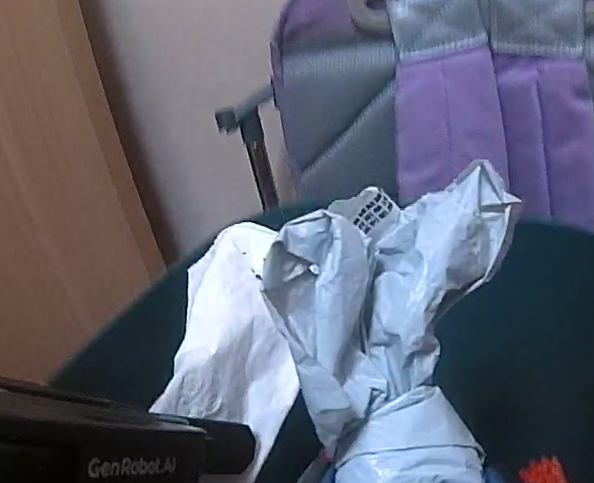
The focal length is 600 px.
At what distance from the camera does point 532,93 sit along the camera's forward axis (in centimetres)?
29.2

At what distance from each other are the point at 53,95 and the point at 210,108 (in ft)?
0.610

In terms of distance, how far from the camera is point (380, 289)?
147 mm

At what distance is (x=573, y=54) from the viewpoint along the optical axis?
0.896ft

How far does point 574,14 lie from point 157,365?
272mm

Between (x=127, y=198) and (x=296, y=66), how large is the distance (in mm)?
389

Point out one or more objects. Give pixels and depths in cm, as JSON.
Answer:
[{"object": "crumpled grey plastic bag", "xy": [403, 432], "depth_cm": 12.7}]

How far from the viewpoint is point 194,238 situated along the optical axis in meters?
0.808

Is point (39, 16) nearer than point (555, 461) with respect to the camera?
No

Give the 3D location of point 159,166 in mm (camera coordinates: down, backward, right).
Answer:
(-99, -764, -179)

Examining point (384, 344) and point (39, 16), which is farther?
point (39, 16)

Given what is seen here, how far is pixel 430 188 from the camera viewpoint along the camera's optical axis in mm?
319

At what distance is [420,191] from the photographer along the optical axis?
0.320 meters

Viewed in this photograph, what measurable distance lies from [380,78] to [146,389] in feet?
0.698

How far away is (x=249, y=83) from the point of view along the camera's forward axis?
64.1 centimetres

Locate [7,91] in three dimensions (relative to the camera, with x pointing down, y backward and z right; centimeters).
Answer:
(-18.7, -65.0, -35.0)

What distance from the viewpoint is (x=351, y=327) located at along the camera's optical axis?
0.466ft

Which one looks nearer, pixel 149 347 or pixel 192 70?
pixel 149 347
